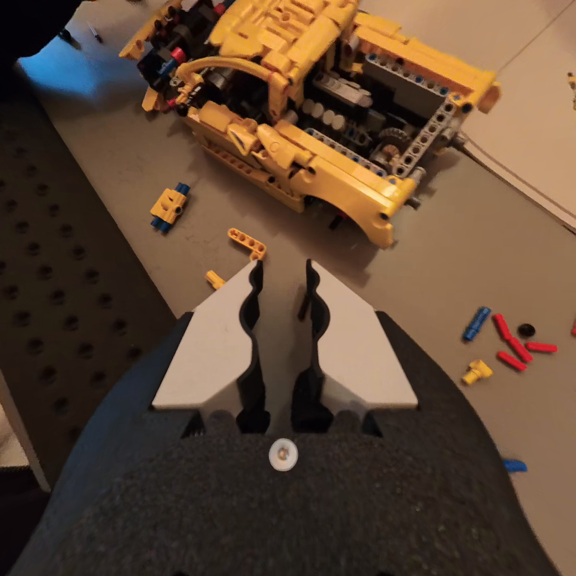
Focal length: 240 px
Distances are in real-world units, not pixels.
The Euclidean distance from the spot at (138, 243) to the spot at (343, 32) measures 19 centimetres.
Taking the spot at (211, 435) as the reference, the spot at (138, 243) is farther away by 13 centimetres.
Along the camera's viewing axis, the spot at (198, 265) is 18 centimetres out.
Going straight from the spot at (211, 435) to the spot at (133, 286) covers 15 centimetres.
